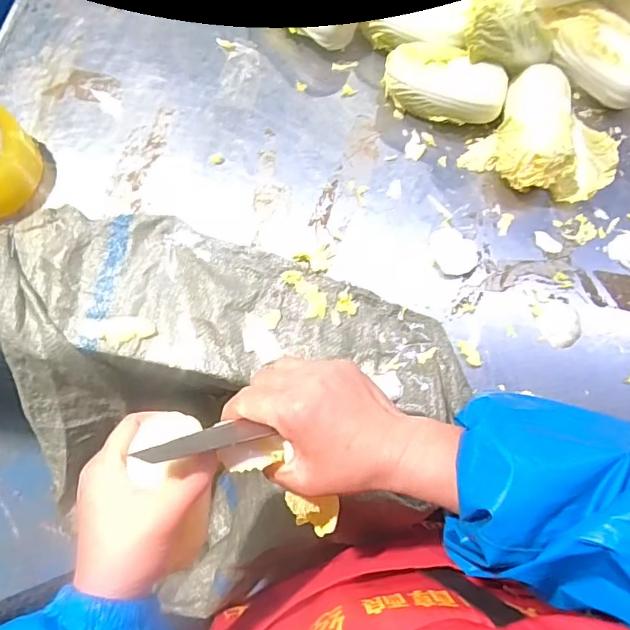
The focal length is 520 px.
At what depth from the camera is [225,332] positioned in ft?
1.71

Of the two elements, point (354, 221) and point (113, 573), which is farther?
point (354, 221)

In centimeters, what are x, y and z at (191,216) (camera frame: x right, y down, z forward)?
(-13.3, -10.6, 55.7)

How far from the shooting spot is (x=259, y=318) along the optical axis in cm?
52.9

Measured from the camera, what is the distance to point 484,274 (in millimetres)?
550

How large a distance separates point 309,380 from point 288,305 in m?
0.20

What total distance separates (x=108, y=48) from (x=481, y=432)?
59.6 centimetres

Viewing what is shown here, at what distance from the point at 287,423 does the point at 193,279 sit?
255mm

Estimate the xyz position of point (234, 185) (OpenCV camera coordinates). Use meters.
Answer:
(-0.089, -0.143, 0.574)

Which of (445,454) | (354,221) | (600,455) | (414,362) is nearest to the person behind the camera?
(600,455)

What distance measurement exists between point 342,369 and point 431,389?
0.557 ft

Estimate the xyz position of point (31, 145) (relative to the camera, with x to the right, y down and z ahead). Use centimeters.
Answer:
(-29.9, -17.8, 54.6)

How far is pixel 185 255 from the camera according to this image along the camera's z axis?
547mm

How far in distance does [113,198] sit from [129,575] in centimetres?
39.5

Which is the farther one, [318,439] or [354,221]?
[354,221]

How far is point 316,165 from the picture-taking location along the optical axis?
23.10 inches

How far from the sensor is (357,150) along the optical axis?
0.59 metres

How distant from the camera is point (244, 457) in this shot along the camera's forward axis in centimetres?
33.9

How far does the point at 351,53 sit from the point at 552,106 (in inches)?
9.35

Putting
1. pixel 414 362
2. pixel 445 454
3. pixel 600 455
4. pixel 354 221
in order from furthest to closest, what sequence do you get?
1. pixel 354 221
2. pixel 414 362
3. pixel 445 454
4. pixel 600 455

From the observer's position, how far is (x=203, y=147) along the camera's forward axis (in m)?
0.58

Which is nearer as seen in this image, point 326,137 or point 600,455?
point 600,455

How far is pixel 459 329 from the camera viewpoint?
532 mm
